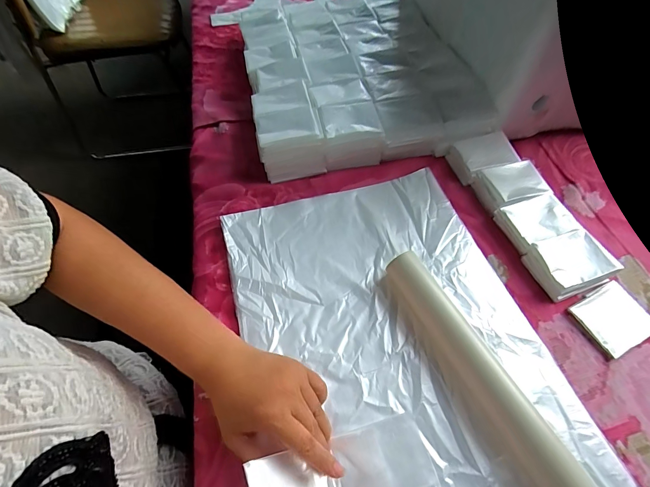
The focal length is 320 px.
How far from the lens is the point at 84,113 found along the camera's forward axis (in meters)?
1.434

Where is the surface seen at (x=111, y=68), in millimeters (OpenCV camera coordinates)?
(-907, -745, 1374)

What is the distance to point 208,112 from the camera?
57.8 centimetres

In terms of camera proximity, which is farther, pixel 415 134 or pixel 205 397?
pixel 415 134

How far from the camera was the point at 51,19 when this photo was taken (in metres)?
1.085

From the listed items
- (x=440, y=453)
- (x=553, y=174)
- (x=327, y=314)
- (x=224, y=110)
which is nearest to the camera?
(x=440, y=453)

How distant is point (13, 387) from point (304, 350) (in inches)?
9.00

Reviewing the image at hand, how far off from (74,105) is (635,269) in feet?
6.229

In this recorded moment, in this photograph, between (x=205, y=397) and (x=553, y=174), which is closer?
(x=205, y=397)

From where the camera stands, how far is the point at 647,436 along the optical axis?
309 mm

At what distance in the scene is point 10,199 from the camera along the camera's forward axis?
0.236m

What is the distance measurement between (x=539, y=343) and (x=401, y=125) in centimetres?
33.0

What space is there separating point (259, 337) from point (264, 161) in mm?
242

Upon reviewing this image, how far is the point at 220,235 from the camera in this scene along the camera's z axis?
17.01 inches

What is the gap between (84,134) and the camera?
1430 mm

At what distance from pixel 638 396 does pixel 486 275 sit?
18.1 centimetres

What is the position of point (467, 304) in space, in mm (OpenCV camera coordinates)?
(166, 71, 374)

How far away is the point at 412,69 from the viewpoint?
0.530 m

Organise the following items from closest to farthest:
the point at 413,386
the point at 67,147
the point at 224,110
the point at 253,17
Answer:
the point at 413,386
the point at 224,110
the point at 253,17
the point at 67,147

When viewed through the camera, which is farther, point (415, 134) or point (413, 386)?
point (415, 134)

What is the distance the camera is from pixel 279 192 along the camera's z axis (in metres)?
0.466

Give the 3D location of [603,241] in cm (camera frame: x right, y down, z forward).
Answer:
(36.9, -0.3, 42.8)

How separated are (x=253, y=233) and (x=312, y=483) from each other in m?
0.279
